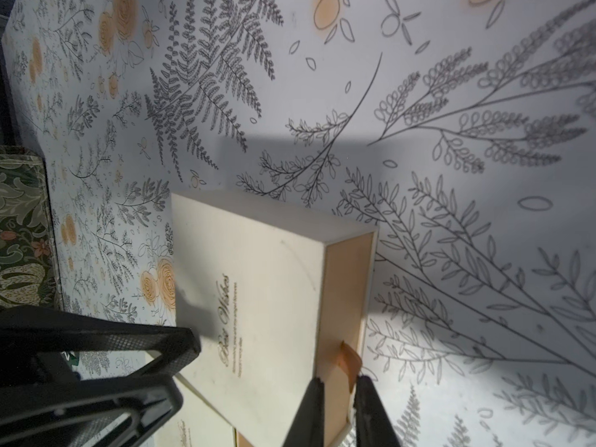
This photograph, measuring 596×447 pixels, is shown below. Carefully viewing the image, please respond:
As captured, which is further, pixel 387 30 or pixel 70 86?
pixel 70 86

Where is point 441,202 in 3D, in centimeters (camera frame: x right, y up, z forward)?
(4.9, 0.7, 9.1)

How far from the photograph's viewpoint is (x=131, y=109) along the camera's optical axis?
0.819ft

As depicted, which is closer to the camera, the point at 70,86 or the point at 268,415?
the point at 268,415

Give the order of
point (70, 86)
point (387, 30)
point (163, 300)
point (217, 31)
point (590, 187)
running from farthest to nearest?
point (70, 86) > point (163, 300) > point (217, 31) > point (387, 30) > point (590, 187)

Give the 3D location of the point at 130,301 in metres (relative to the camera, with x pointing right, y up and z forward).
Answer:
(-0.166, -0.074, 0.311)

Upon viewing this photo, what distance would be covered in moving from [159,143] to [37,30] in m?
0.315

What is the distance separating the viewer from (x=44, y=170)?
474 mm

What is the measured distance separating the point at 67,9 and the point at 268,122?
308mm

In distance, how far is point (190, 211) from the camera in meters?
0.134

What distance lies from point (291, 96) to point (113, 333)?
0.126 m

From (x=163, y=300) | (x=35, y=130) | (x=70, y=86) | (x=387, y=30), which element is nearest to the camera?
(x=387, y=30)

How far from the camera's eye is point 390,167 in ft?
0.336

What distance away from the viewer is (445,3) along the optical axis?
8.4 centimetres

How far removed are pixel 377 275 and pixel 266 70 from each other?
103 millimetres

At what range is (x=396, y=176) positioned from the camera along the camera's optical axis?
10.1cm

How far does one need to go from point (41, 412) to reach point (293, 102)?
13.5 cm

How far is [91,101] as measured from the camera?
0.307m

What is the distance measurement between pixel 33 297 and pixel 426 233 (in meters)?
0.615

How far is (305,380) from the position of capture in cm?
9.5

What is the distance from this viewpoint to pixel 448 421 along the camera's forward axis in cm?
9.7

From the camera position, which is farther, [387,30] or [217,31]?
[217,31]

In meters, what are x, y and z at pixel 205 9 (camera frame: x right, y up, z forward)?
(-0.049, 0.109, 0.167)
